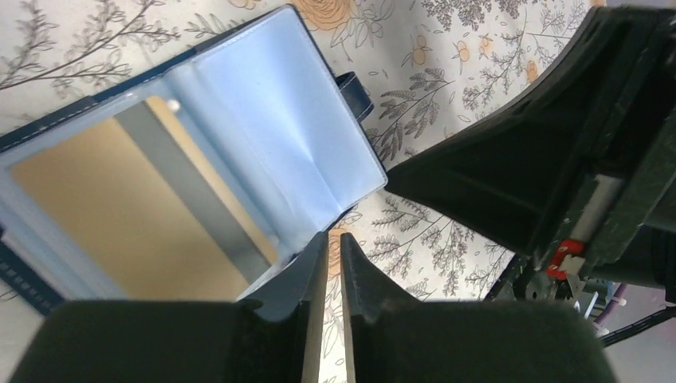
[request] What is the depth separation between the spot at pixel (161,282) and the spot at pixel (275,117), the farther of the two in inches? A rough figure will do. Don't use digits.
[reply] one inch
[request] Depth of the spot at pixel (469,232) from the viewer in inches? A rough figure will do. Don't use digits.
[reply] ten inches
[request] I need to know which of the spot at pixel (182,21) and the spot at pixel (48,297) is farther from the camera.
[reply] the spot at pixel (182,21)
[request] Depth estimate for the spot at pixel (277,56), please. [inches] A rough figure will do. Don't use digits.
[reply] six inches
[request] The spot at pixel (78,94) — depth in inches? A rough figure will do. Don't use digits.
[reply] five inches
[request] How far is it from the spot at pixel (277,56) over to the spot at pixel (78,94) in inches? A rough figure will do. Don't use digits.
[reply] three inches
